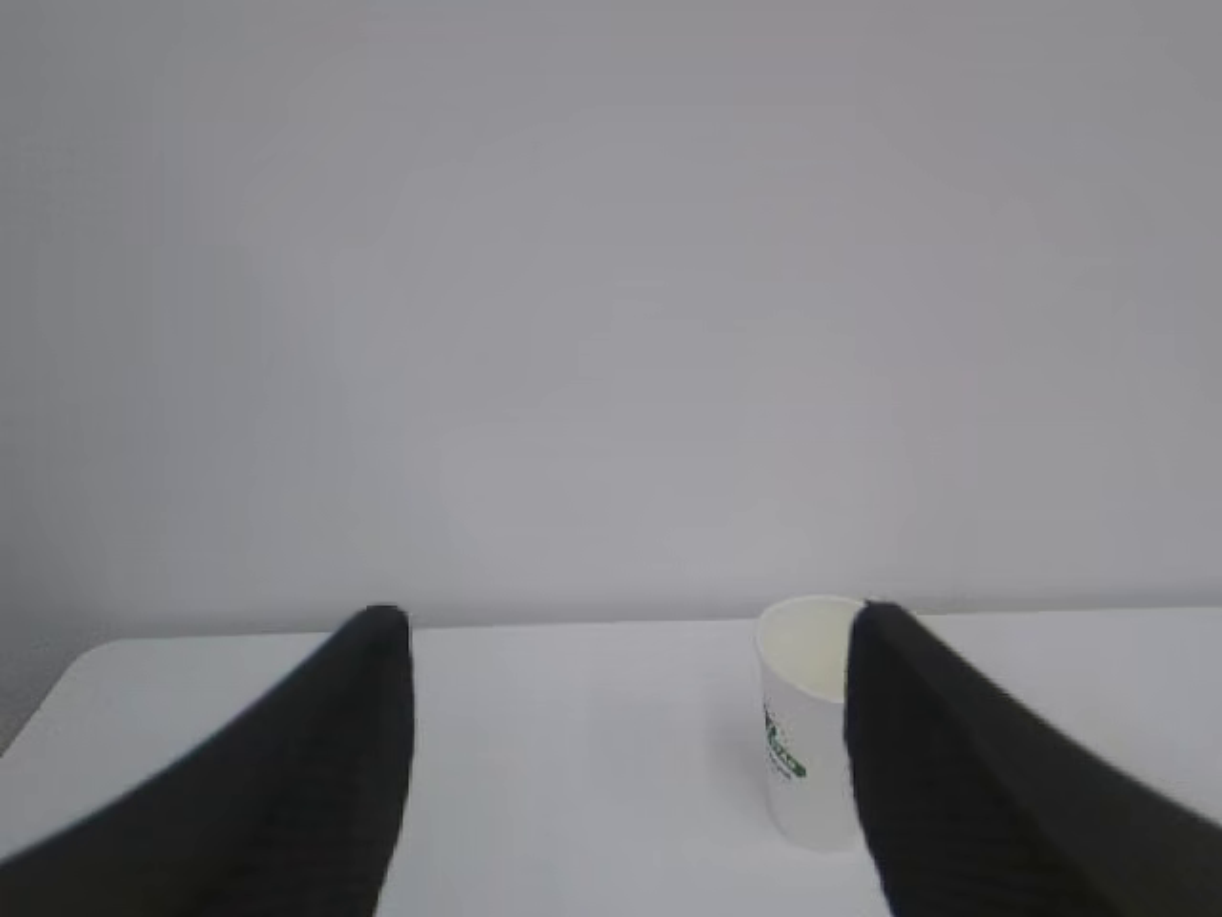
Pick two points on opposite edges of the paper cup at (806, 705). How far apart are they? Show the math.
Physical size ≈ 13.4 cm
Edges: (804, 847), (808, 596)
Size in the image = √((808 − 804)² + (847 − 596)²) = 251 px
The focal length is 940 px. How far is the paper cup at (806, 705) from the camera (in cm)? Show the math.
Depth = focal length × physical size ÷ size in the image = 940 × 13.4 ÷ 251 = 50.2 cm
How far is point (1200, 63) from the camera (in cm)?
54.6
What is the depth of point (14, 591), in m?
0.706
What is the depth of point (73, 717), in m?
0.620
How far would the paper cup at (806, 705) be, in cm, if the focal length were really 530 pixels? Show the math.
Depth = focal length × physical size ÷ size in the image = 530 × 13.4 ÷ 251 = 28.3 cm
